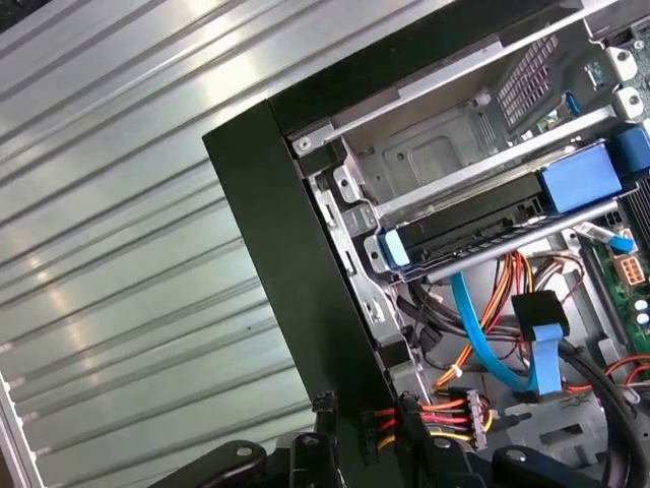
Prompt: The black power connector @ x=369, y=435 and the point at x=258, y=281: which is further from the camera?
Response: The point at x=258, y=281 is more distant.

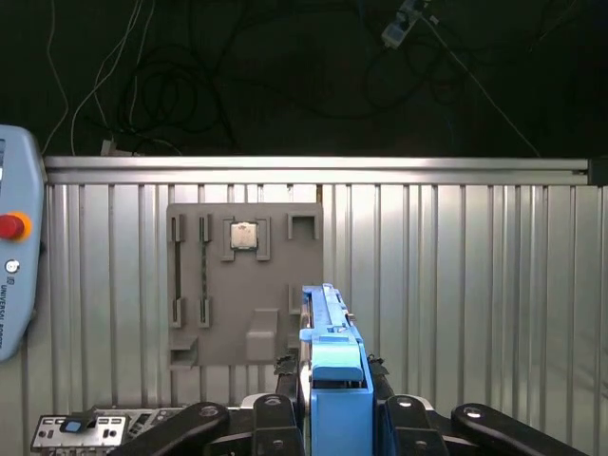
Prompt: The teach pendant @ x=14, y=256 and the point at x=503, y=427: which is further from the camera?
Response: The teach pendant @ x=14, y=256 is more distant.

